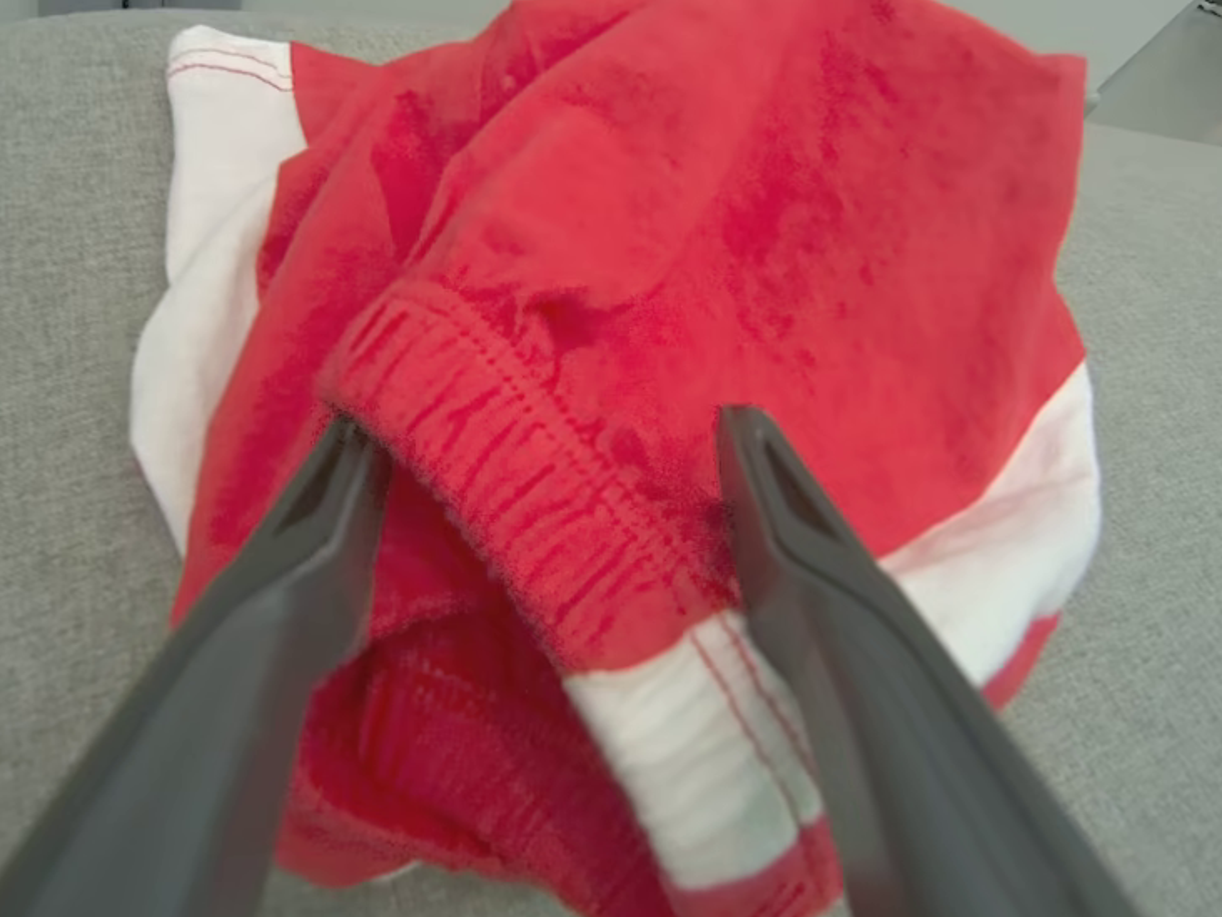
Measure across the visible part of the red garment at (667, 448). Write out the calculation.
Physical size ≈ 13.9 cm
Edge pixels: (224, 395), (1097, 501)
Size in pixels = √((1097 - 224)² + (501 - 395)²) = 879 px
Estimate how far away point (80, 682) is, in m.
0.130
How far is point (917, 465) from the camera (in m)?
0.126
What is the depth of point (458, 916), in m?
0.124
